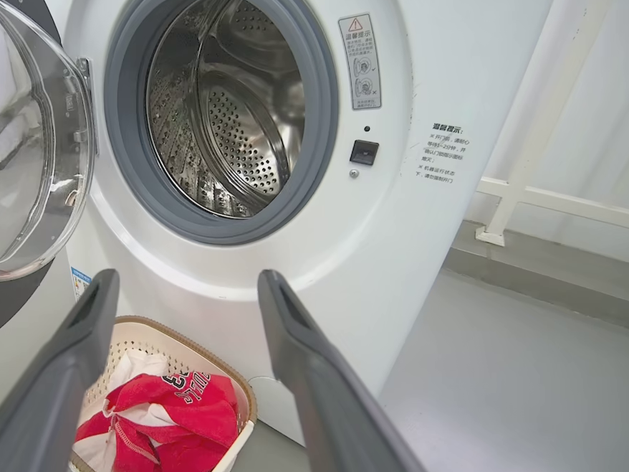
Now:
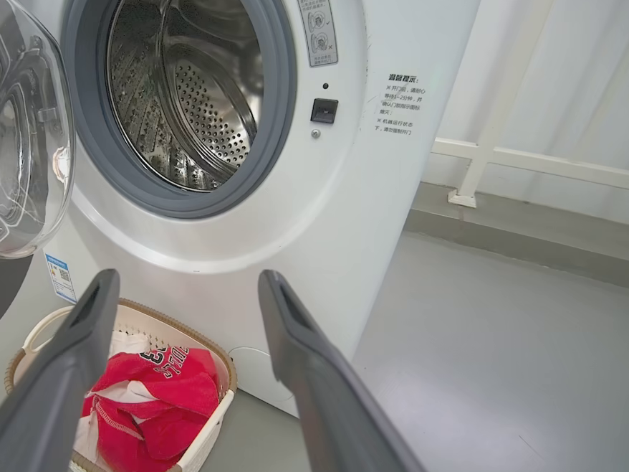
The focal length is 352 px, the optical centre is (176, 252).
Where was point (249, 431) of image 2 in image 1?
[264, 463]
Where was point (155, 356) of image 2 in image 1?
[177, 381]
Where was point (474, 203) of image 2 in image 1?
[503, 241]
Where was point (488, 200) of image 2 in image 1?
[517, 239]
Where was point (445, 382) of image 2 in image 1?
[467, 427]
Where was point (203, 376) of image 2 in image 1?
[223, 404]
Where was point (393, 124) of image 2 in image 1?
[435, 171]
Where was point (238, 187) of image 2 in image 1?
[271, 218]
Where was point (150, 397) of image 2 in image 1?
[170, 421]
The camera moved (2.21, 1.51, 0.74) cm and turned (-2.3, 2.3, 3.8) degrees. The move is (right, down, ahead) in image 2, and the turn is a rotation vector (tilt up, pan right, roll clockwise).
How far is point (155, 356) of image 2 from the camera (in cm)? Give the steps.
In image 1: (177, 381)
Lens distortion: small
Corrected for the turn = (177, 381) rotated by (2.3, -2.3, -3.8) degrees = (171, 365)
Shift in x = 171 − 155 = 16 px
Pixels from centre = 171 − 176 = -5 px
Depth = (focal length × move right − pixels from centre × move ahead) ÷ shift = (352 × 2.21 − (-5) × 0.74) ÷ 16 = (777.92 − (-3.7)) ÷ 16 = 781.62 ÷ 16 = 48.9 cm
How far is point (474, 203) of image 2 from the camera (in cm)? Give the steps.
In image 1: (503, 241)
Lens distortion: too large to triangulate
Depth ≈ 112.0 cm
